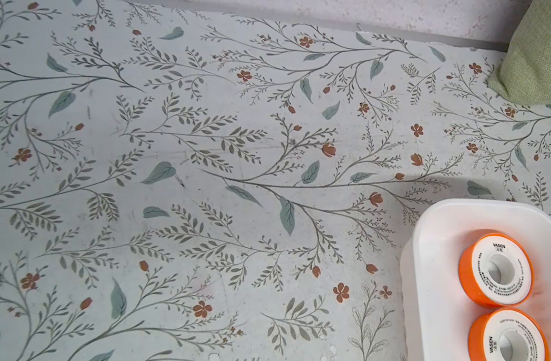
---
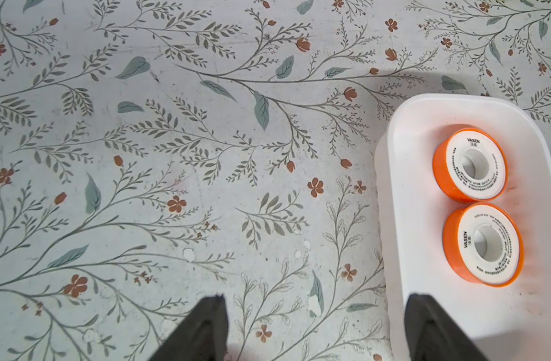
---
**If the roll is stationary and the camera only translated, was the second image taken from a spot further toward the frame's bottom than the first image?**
Yes.

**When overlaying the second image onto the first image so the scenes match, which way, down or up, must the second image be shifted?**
Down.

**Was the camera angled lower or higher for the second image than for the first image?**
Lower.

